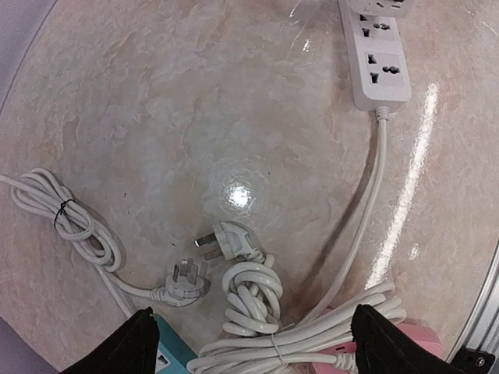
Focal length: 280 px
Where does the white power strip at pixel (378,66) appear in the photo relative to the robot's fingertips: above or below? Above.
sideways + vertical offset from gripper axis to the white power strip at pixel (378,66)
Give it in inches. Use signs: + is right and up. [4.5, 3.6]
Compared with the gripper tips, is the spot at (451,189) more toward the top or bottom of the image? Top.
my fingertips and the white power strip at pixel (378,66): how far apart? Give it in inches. 9.0
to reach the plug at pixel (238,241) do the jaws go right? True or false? False.
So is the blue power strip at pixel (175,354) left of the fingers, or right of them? left
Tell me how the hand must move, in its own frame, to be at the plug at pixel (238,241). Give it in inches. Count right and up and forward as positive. [-0.4, -2.2, 4.9]
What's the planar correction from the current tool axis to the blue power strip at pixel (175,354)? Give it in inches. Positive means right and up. [-2.8, -6.0]
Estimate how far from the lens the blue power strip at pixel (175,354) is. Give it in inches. 8.8
